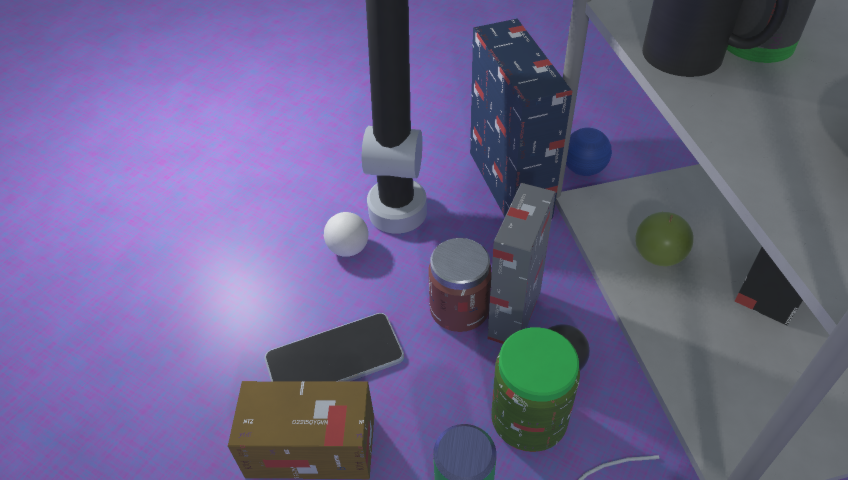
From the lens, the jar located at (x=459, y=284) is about 758 millimeters away.
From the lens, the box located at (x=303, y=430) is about 669 millimeters away.
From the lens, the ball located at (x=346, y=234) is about 869 millimeters away.
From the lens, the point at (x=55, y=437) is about 754 millimeters away.
